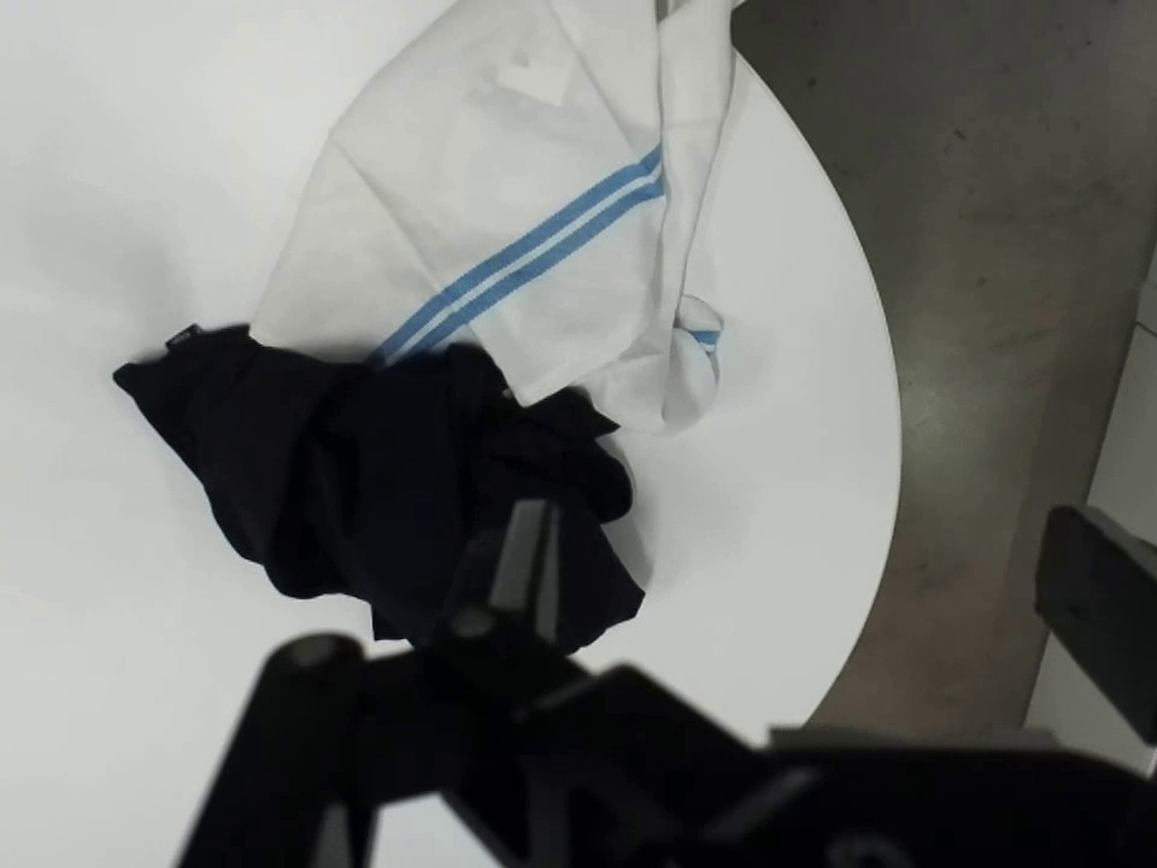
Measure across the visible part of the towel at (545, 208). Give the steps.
Physical size ≈ 23.0 cm
Opposite edges: (303, 198), (698, 215)
Size in the image = √((698 − 303)² + (215 − 198)²) = 395 px
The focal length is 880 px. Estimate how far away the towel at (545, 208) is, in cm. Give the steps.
Depth = focal length × physical size / size in the image = 880 × 23.0 / 395 = 51.2 cm
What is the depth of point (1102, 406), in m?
1.286
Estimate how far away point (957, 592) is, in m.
1.436
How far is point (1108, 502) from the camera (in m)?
1.272
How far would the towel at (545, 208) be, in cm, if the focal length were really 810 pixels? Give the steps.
Depth = focal length × physical size / size in the image = 810 × 23.0 / 395 = 47.2 cm
